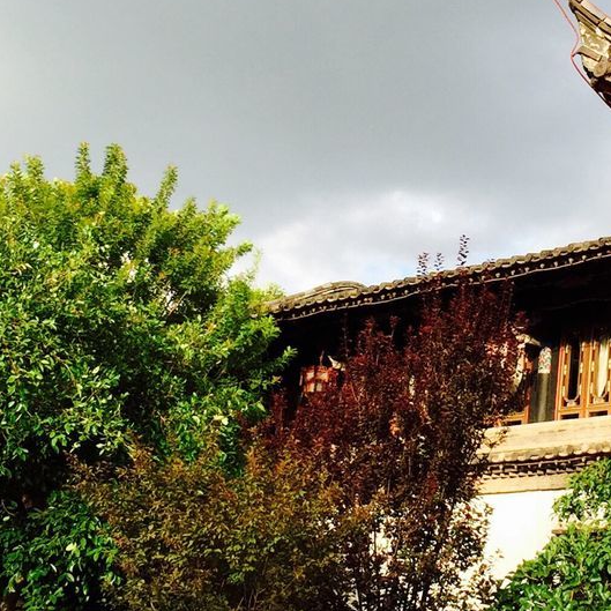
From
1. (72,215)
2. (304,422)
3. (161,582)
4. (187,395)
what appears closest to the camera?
(161,582)

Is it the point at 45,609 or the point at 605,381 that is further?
the point at 605,381

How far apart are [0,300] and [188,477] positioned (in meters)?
3.34

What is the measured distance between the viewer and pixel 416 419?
40.5ft

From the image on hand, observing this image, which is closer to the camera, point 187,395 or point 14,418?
point 14,418

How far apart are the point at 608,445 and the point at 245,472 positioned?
4993mm

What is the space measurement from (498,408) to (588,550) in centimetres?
139

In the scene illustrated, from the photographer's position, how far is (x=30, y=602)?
13478mm

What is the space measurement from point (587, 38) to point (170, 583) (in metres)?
5.12

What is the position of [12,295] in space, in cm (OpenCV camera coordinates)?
(-271, -12, 1410)

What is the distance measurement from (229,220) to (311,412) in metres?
7.63

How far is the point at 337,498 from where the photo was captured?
471 inches

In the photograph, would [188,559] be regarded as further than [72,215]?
No

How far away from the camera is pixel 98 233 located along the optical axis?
62.8 feet

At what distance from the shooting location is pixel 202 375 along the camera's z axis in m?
16.8

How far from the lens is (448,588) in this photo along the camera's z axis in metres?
12.4

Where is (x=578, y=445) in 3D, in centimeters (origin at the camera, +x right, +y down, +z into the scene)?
(313, 161, 1678)

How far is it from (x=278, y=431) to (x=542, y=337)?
17.2 ft

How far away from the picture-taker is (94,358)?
46.9 ft

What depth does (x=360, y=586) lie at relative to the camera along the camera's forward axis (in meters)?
12.1

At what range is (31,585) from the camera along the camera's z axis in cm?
1351

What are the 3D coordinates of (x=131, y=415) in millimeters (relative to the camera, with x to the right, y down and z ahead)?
(-1683, 1054, 14796)

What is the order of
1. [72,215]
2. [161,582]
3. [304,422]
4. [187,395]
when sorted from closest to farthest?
[161,582] < [304,422] < [187,395] < [72,215]
